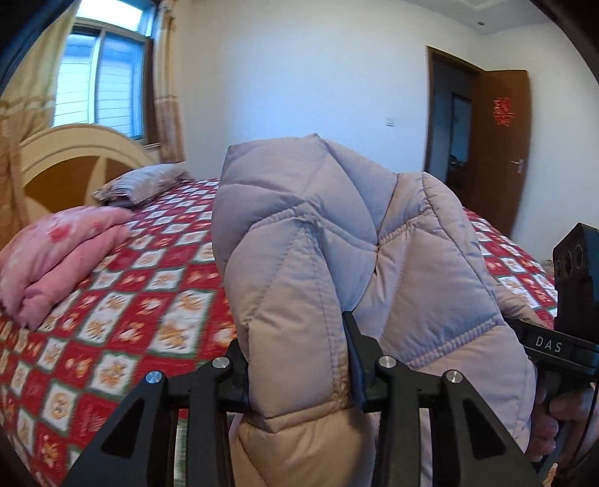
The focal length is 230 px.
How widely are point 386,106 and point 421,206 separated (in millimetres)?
2371

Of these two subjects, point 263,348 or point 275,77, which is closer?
point 263,348

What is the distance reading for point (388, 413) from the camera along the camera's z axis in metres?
0.056

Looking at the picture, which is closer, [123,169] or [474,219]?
[474,219]

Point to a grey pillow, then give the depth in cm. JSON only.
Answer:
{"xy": [142, 183], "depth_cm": 92.2}

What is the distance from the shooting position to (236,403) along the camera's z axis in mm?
64

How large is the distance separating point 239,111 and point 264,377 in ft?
7.557

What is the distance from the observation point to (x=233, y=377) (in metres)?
0.074

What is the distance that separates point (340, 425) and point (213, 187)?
4.201 feet

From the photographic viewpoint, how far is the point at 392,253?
0.130 meters

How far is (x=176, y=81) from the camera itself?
50.84 inches

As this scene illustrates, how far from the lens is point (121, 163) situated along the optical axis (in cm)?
100.5

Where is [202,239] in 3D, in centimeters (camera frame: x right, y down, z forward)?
(-27.3, -5.1, 59.5)

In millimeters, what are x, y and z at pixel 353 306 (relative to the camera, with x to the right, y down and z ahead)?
(28, 26, 121)

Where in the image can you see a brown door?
[502, 150]

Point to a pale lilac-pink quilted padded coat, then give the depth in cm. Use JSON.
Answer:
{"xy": [337, 239], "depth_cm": 11.9}

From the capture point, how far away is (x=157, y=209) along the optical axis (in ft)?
2.862

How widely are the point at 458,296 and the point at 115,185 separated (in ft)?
4.428

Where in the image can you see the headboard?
[75, 157]

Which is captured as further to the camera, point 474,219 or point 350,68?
point 350,68

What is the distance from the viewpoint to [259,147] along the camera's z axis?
5.52 inches

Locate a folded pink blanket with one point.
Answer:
[64, 254]
